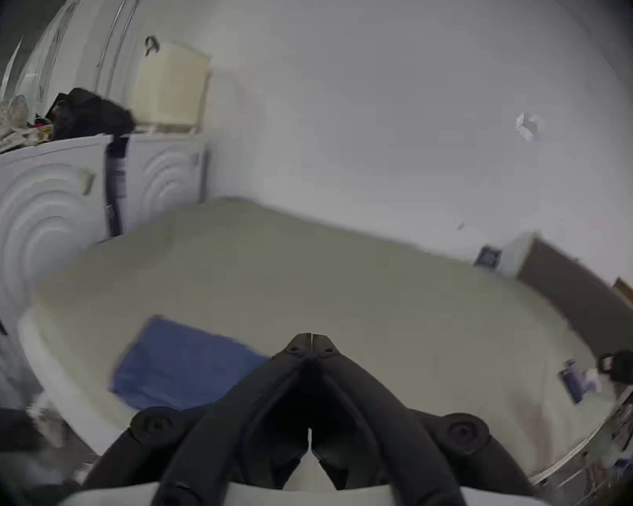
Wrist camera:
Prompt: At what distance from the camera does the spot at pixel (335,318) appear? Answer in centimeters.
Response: 52.5 cm.

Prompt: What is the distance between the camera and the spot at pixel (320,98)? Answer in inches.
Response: 39.6 in.

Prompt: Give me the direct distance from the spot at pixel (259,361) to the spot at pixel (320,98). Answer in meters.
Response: 1.220 m.

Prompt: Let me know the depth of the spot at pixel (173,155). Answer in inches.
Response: 33.3 in.

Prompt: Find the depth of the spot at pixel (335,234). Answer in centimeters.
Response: 113.9 cm.

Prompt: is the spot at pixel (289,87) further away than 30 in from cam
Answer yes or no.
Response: Yes.

